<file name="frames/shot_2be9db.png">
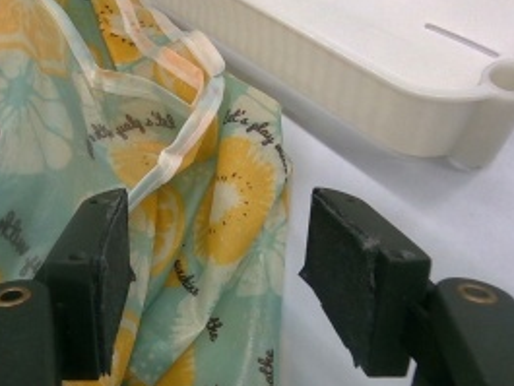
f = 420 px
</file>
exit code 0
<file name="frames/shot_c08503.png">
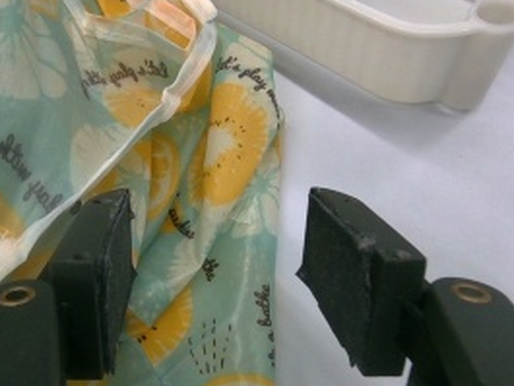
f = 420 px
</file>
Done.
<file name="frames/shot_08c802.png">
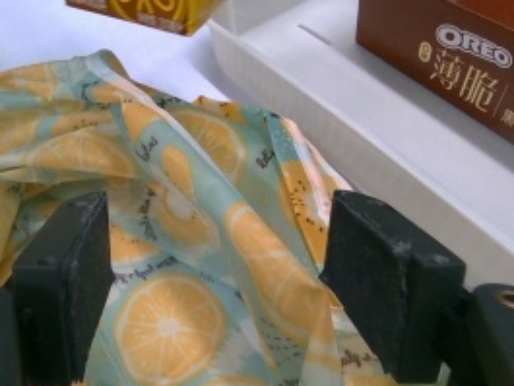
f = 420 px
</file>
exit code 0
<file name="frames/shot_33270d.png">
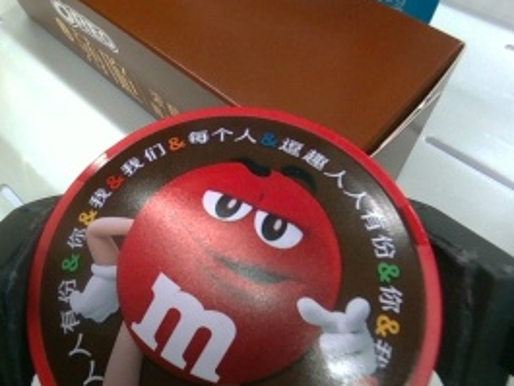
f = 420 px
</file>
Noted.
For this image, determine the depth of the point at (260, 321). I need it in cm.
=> ~6.3 centimetres.
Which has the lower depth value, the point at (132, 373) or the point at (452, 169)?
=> The point at (132, 373).
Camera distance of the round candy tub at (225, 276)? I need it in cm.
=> ~6.5 centimetres.
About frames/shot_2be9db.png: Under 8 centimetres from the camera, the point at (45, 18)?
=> No.
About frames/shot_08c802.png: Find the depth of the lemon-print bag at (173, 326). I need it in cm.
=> ~18.7 centimetres.
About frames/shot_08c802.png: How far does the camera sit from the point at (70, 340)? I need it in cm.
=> ~6.6 centimetres.
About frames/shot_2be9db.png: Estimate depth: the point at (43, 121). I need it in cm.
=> ~10.5 centimetres.
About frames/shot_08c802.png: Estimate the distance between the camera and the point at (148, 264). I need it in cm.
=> ~20.6 centimetres.
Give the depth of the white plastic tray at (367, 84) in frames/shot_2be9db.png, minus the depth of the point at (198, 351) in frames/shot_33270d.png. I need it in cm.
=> 9.8 centimetres.
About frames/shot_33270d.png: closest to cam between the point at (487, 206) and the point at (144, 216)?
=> The point at (144, 216).
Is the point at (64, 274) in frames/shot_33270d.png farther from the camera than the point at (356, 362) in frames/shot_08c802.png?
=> No.
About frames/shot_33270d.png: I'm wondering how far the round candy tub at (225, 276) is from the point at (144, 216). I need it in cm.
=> ~1.7 centimetres.
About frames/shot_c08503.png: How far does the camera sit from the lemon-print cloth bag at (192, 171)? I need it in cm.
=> ~16.0 centimetres.
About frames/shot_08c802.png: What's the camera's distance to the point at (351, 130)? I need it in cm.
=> ~20.3 centimetres.
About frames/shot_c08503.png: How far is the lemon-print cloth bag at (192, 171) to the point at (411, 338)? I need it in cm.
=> ~10.3 centimetres.
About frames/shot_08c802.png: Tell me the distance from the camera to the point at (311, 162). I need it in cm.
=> ~19.0 centimetres.
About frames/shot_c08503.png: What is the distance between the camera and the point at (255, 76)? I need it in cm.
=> ~15.5 centimetres.
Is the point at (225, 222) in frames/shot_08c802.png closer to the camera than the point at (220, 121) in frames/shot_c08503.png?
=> Yes.
